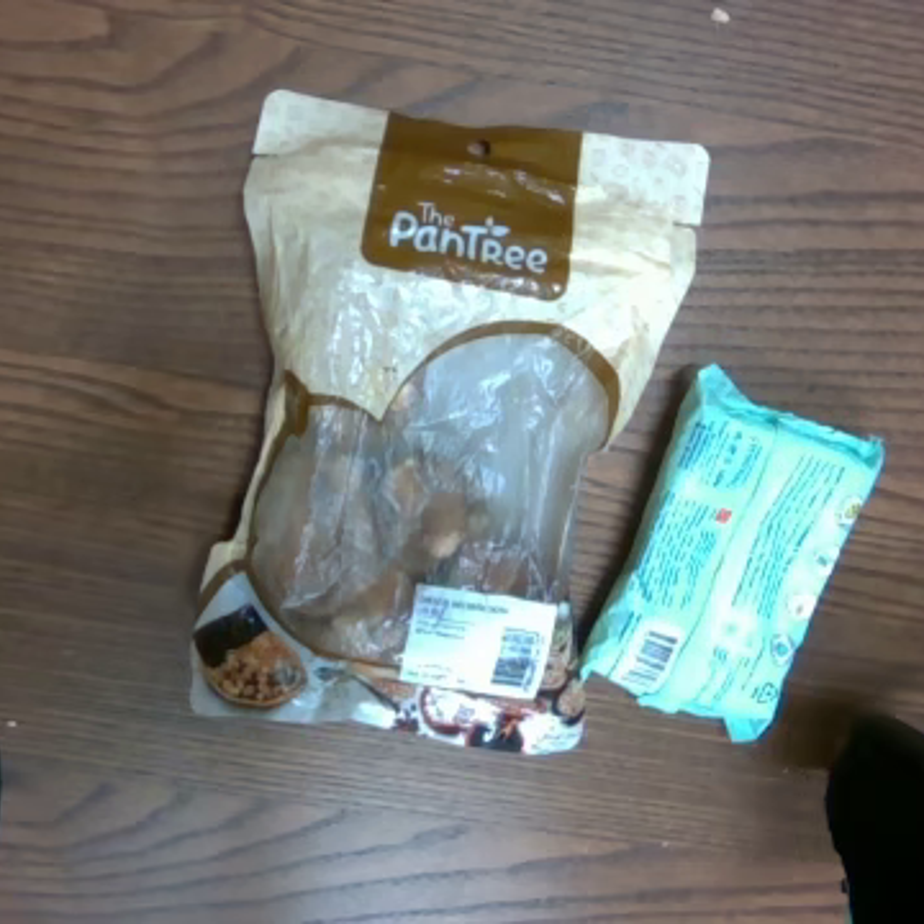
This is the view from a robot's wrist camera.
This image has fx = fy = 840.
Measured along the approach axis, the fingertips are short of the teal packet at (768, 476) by 7.5 inches.
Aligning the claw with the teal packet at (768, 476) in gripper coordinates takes 5.3 inches right and 2.4 inches down.
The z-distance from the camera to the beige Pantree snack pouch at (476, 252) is 11.0 inches.
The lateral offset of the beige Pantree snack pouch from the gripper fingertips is 1.2 inches right.
